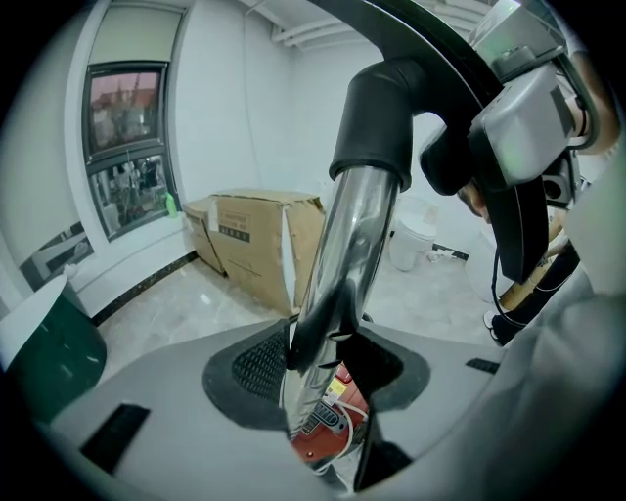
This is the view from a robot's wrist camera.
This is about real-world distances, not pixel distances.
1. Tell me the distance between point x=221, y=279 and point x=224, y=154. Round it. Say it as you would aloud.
One hundred thirteen centimetres
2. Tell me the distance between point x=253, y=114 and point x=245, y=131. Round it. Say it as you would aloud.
Twenty-three centimetres
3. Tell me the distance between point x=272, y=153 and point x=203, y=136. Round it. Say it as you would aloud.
Eighty-five centimetres
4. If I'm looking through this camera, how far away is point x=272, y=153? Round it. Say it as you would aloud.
One hundred fifty-nine centimetres
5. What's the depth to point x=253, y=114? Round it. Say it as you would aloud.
One hundred nineteen centimetres
